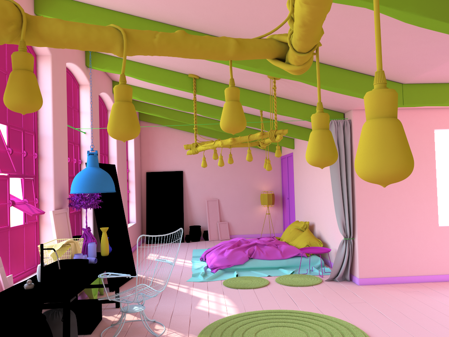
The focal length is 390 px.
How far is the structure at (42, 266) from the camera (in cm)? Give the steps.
Opposite edges: (40, 243), (41, 282)
Physical span ~ 39.4 cm
Span in the image = sqrt((41 - 40)**2 + (282 - 243)**2) = 39 px
Distance from the camera = focal length * physical span / span in the image = 390 * 39.4 / 39 = 394.0 cm
